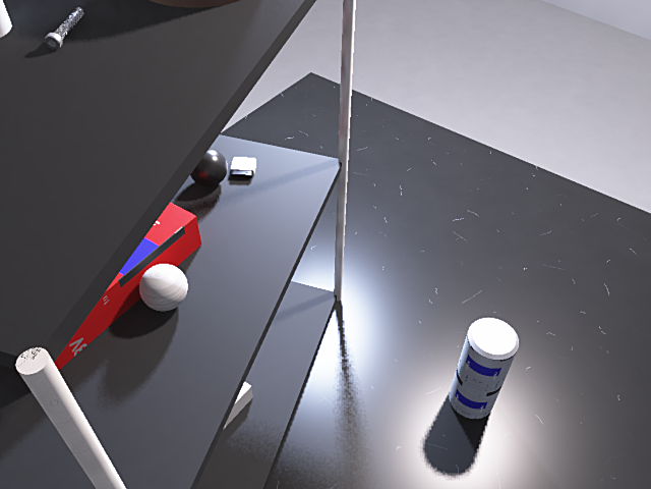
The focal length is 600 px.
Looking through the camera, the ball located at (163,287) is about 19 inches away.
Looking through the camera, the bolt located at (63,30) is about 15 inches away.
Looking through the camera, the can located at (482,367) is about 25 inches away.
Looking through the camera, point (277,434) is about 27 inches away.
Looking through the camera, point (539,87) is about 92 inches away.
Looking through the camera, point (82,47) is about 15 inches away.
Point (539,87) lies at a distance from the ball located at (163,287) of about 86 inches.
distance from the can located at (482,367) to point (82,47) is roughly 19 inches
